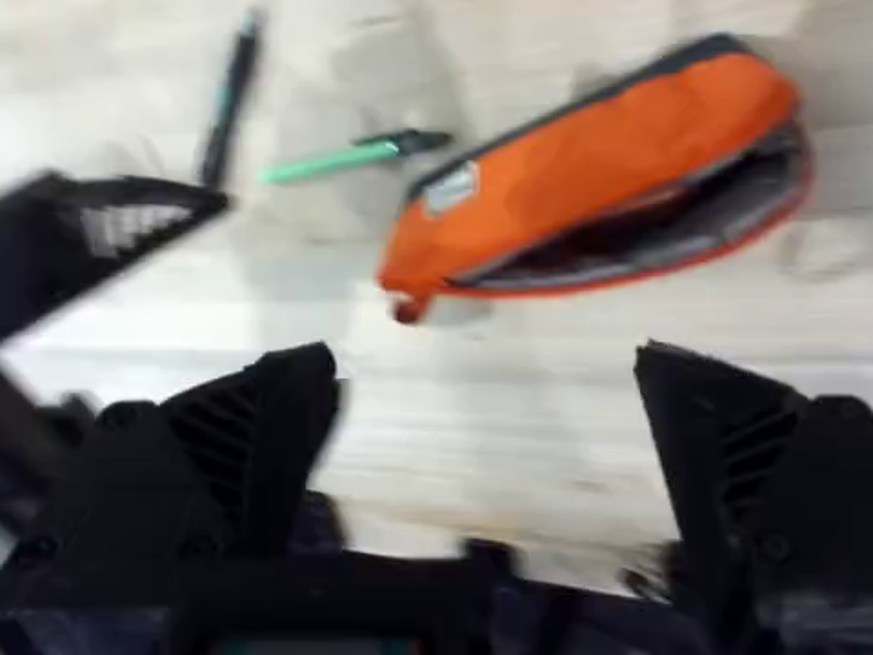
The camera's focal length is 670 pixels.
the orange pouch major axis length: 20.9 cm.
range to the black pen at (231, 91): 43.7 cm.
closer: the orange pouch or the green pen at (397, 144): The orange pouch.
